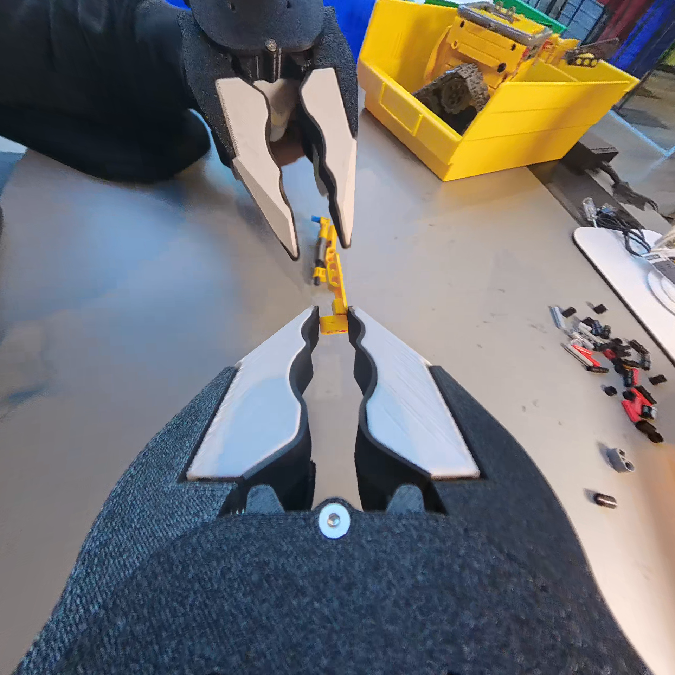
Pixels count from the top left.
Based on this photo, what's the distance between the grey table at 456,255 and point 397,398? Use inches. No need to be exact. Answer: 10
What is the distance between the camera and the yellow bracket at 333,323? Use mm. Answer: 145
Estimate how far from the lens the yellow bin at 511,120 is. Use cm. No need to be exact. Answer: 31
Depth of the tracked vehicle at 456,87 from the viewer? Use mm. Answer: 340
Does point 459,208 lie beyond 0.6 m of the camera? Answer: no
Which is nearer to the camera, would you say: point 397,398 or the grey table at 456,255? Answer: point 397,398
